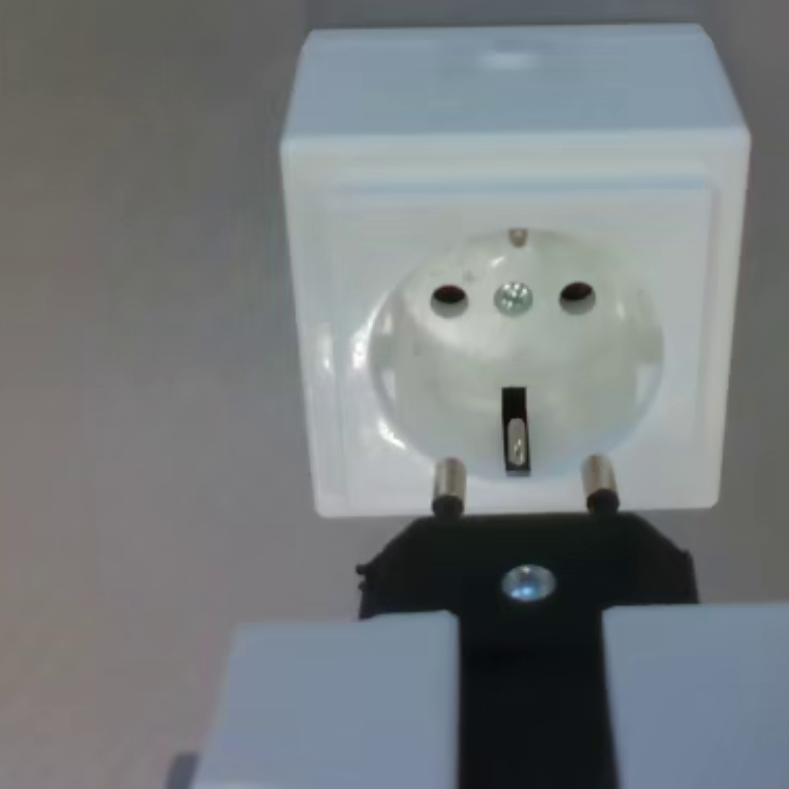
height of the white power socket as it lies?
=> 5.2 cm.
